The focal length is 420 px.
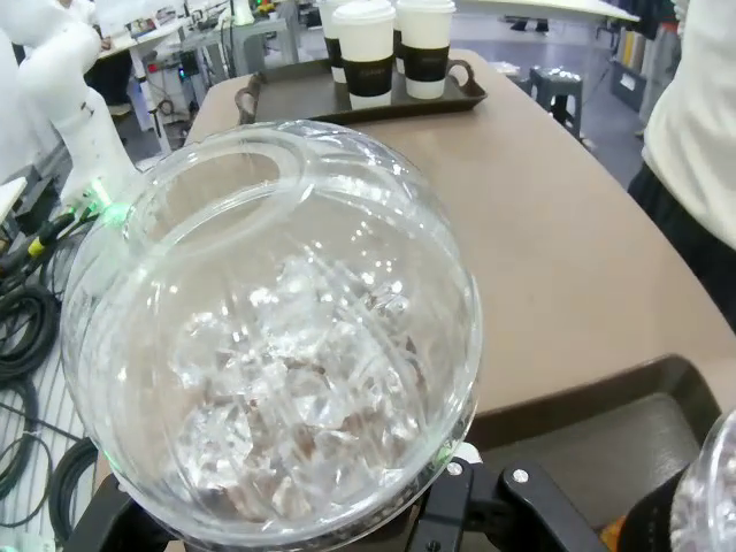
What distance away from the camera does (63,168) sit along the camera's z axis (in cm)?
252.1

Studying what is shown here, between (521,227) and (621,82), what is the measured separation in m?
3.257

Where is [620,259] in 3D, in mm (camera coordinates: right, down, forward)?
(257, -28, 372)

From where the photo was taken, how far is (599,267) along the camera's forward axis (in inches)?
14.47

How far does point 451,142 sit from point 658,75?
2.595 meters

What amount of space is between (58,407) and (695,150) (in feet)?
3.042

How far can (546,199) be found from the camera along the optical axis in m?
0.443

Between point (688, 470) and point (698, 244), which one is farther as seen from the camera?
point (698, 244)

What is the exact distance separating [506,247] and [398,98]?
1.243 feet

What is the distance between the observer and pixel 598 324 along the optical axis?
324 mm

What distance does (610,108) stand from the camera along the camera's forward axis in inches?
100.02

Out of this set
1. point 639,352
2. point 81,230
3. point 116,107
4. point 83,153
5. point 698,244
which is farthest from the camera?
point 116,107

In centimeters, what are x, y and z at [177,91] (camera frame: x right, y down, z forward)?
(-133.6, -137.0, 249.0)

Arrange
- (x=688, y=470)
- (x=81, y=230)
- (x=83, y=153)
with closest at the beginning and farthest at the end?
(x=688, y=470) → (x=83, y=153) → (x=81, y=230)

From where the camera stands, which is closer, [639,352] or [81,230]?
[639,352]

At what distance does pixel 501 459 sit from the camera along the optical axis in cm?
25.6

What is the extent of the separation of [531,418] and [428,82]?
0.536 meters

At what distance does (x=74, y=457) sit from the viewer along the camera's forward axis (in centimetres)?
40.5

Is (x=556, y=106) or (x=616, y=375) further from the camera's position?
(x=556, y=106)

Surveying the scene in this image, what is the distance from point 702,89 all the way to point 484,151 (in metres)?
0.314

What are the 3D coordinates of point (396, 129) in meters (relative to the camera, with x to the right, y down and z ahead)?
(0.039, -0.226, 0.568)

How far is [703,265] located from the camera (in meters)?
0.432

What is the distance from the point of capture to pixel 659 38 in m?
1.806
